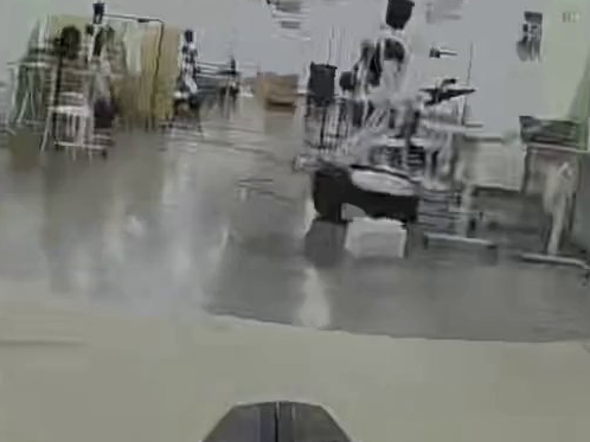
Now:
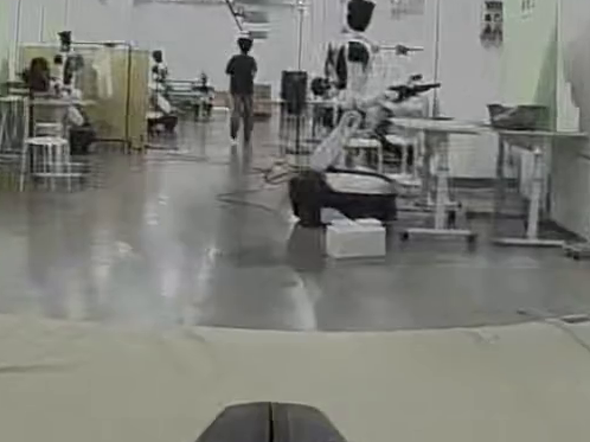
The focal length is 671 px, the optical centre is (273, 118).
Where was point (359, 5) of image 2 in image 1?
[399, 3]
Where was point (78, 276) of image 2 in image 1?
[90, 251]
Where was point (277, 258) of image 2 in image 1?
[294, 251]
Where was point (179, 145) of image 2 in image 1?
[202, 127]
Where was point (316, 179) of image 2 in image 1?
[340, 175]
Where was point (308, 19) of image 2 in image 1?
[342, 13]
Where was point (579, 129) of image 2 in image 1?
out of view
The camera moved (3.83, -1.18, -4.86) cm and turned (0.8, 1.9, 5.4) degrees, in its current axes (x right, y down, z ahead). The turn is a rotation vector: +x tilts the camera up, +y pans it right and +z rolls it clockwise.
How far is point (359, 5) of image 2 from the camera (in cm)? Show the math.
Same point in image 1: (399, 3)
Lens distortion: small
Without the rotation = (399, 3) rotated by (-0.8, -1.9, -5.4) degrees = (365, 3)
Disparity in x = 365 − 359 = 6 px, too small to triangulate
Depth by eye ≈ 452.8 cm
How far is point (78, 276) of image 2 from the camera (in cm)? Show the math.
Same point in image 1: (90, 251)
Lens distortion: too large to triangulate
Depth by eye ≈ 322.5 cm
